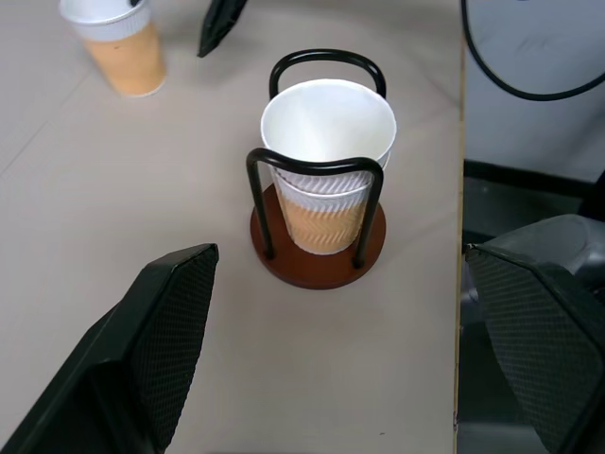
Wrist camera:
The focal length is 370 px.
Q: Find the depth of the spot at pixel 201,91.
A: Estimated at 385 millimetres.
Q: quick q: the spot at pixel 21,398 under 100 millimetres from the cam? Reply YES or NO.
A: NO
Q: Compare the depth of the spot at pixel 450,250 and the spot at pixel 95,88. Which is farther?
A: My answer is the spot at pixel 95,88.
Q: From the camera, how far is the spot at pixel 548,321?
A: About 70 millimetres from the camera.
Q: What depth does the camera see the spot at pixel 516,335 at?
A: Roughly 81 millimetres.
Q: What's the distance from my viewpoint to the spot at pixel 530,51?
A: 770 millimetres or so.
